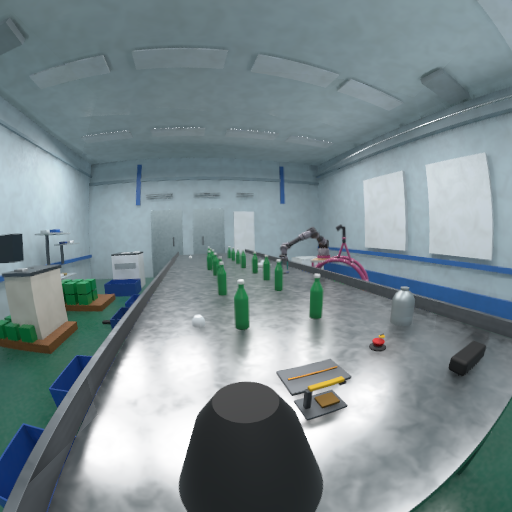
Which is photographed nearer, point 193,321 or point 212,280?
point 193,321

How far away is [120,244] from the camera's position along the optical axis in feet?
22.612

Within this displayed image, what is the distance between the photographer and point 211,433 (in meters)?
0.154

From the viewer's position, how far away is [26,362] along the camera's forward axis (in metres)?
1.574

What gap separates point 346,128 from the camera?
496.7cm

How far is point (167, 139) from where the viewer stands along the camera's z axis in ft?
18.090

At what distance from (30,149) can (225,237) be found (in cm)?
637.2

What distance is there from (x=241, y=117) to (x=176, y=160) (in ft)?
11.276

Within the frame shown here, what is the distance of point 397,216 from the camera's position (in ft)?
15.948

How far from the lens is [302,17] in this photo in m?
1.719

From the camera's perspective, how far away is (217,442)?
0.147m

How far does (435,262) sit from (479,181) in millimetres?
1914

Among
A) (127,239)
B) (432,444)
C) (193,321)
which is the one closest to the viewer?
(432,444)

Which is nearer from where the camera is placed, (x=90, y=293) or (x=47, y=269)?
(x=47, y=269)

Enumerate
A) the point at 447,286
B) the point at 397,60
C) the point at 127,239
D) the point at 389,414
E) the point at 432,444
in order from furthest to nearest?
the point at 127,239 > the point at 447,286 > the point at 397,60 > the point at 389,414 > the point at 432,444

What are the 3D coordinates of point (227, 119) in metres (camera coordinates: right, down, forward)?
(-0.650, -3.113, 4.702)

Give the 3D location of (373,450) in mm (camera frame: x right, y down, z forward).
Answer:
(265, 439, 352)

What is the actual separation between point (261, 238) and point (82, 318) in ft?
20.187

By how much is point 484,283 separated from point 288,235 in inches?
255.65

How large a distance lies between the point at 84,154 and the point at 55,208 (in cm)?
214.6

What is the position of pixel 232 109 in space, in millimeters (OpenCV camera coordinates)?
(-493, -3072, 4243)

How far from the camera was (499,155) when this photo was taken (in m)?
2.176

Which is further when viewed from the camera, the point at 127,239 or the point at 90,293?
the point at 127,239
